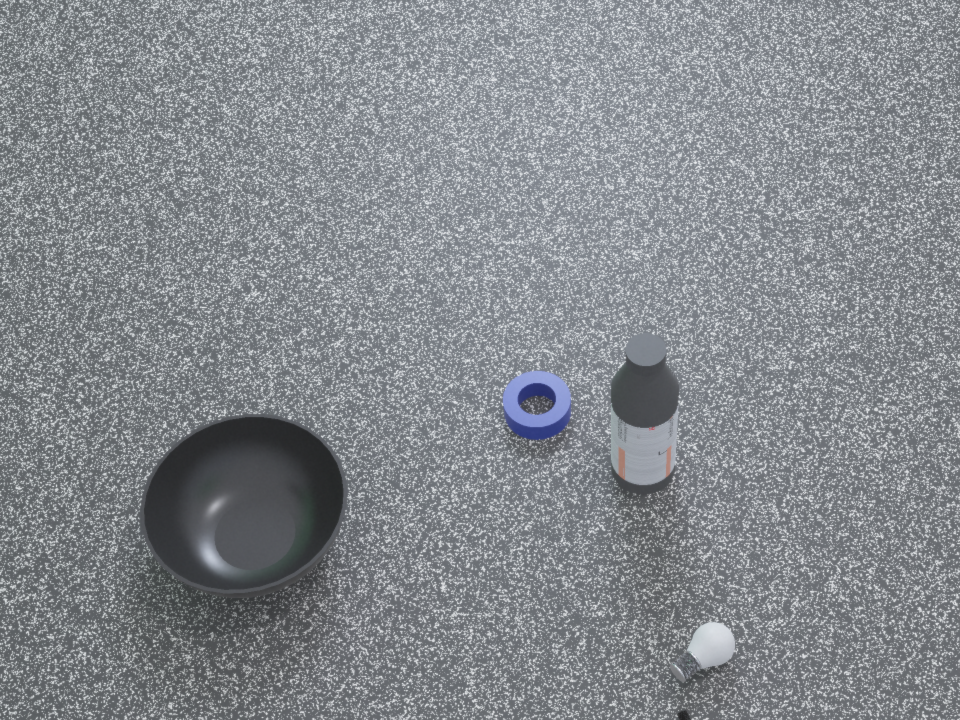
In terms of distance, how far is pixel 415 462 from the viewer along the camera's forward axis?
144.9cm

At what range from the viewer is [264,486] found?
143.8cm

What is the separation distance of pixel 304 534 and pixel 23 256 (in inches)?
16.13

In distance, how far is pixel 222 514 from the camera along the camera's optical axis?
142.7 cm

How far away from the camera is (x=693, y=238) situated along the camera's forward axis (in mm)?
1567

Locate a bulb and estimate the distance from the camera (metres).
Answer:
[705,650], 1.306 metres

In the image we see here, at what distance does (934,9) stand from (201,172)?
72.4cm

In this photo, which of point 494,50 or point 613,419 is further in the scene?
point 494,50

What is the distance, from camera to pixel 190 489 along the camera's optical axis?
4.666 feet

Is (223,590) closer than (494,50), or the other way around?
(223,590)

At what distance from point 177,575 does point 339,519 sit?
5.09 inches

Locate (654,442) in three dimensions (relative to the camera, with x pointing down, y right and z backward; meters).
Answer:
(0.063, 0.134, -1.356)

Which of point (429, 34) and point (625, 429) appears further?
point (429, 34)

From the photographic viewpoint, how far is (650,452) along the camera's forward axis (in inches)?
53.81

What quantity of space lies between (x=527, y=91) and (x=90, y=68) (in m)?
0.434

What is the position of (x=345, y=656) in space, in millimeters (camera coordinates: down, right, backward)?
(227, -103, -1352)

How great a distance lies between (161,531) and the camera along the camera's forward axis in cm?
138.8

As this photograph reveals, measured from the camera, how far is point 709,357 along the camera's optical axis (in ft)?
4.894
